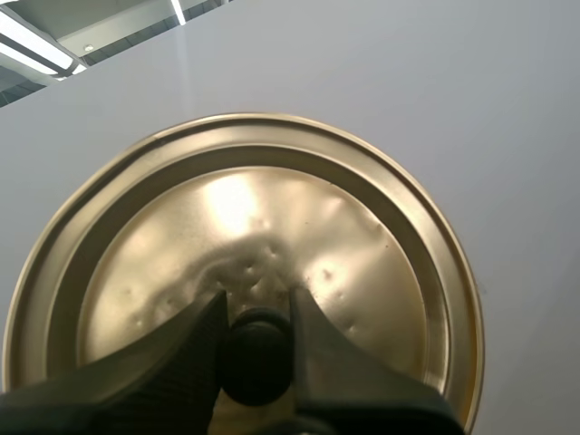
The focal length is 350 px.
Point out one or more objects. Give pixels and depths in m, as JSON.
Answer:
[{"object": "round golden lid", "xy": [246, 227], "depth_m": 0.139}]

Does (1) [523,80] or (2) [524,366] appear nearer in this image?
(1) [523,80]

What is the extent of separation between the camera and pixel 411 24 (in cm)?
35.9

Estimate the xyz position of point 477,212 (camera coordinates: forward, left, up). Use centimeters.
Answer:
(38.7, -20.0, 0.3)

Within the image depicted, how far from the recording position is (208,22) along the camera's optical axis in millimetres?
352

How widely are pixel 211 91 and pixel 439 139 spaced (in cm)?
24.3

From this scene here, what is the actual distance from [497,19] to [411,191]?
344 mm

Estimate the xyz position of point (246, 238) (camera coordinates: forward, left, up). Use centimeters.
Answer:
(13.9, 1.9, -0.9)

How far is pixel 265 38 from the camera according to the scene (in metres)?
0.357

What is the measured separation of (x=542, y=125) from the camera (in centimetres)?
38.5

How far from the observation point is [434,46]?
1.187 ft

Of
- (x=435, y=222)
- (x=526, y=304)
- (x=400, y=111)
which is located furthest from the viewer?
(x=526, y=304)

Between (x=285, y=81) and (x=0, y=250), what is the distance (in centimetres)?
33.5

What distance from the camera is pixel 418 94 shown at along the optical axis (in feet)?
1.192

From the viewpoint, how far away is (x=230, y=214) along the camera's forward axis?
140 mm

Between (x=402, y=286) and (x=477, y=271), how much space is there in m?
0.308

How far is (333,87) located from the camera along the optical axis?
369 mm

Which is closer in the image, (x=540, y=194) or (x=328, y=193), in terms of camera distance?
(x=328, y=193)
